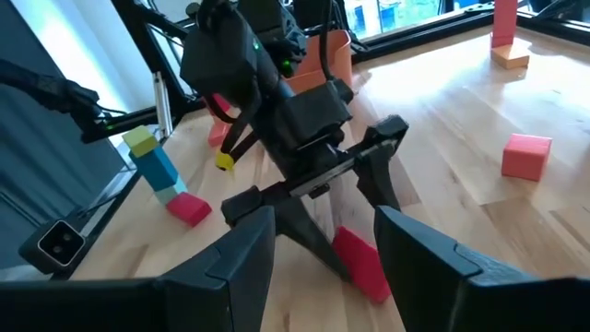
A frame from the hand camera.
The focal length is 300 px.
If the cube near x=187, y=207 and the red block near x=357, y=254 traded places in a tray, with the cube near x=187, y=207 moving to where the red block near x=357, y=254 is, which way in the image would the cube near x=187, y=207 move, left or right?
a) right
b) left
a) right
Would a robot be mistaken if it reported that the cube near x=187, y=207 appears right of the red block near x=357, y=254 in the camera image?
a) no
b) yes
b) yes
